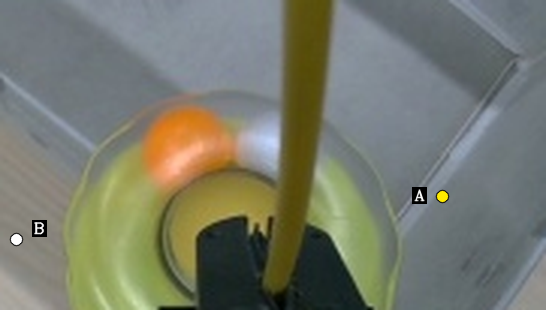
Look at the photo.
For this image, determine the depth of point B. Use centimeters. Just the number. 42.3
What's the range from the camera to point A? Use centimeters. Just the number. 44.0
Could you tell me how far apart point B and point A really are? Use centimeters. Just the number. 28.3
